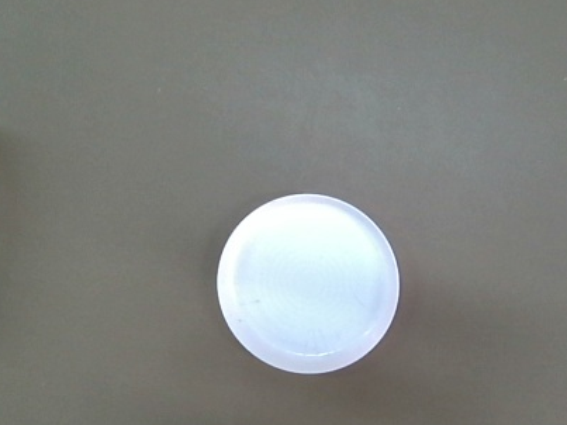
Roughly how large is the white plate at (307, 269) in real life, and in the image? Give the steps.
Real span: about 18.5 cm
Edges: (217, 283), (398, 283)
Span in the image = 398 - 217 = 181 px
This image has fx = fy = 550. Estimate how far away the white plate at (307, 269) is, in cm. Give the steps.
Depth = focal length * real span / span in the image = 550 * 18.5 / 181 = 56.2 cm
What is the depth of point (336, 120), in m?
0.540
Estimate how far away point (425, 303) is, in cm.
56.4
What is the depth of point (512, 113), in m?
0.526
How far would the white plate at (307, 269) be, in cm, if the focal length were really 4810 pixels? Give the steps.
Depth = focal length * real span / span in the image = 4810 * 18.5 / 181 = 491.6 cm
